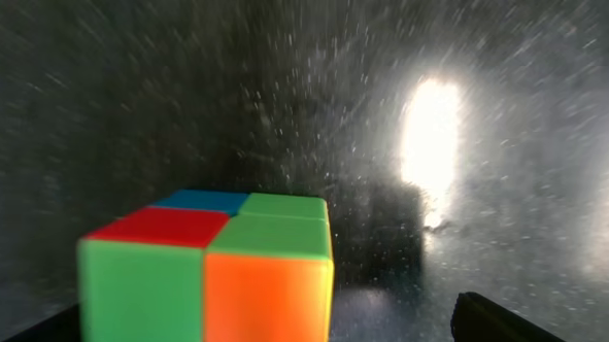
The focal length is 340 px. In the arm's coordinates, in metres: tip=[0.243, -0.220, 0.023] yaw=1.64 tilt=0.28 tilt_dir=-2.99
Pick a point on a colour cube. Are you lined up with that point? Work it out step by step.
Colour cube: pixel (214, 288)
Spot straight below the gripper: (301, 292)
Offset right in the picture ≈ -0.016 m
Offset up in the picture ≈ 0.017 m
Picture right, in the arm's axes = (cos(yaw), sin(yaw)) = (cos(1.64), sin(1.64)) = (-0.069, 0.998)
Picture up, in the arm's axes = (-sin(yaw), cos(yaw)) = (-0.998, -0.069)
Move = offset right · picture right + offset up · picture up = -0.016 · (-0.069, 0.998) + 0.017 · (-0.998, -0.069) = (-0.016, -0.017) m
Target = tip + move = (0.243, -0.220) + (-0.016, -0.017) = (0.227, -0.237) m
Distance to move = √((-0.016)² + (-0.017)²) = 0.023 m
Lined up (within 0.02 m)? 0.023 ≥ 0.02, so no
